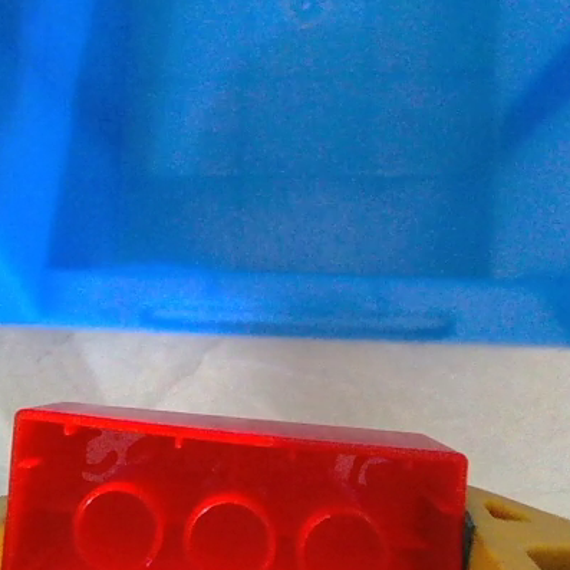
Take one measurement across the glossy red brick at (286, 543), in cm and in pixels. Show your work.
True span ≈ 6.3 cm
Endpoints: (8, 519), (461, 559)
Apparent span = sqrt((461 - 8)^2 + (559 - 519)^2) = 455 px
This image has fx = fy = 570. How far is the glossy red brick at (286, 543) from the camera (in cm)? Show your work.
Depth = focal length * true span / apparent span = 570 * 6.3 / 455 = 7.9 cm
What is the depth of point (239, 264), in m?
0.193
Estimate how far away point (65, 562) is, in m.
0.078
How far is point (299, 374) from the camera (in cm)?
19.1
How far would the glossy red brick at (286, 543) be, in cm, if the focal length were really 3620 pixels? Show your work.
Depth = focal length * true span / apparent span = 3620 * 6.3 / 455 = 50.1 cm
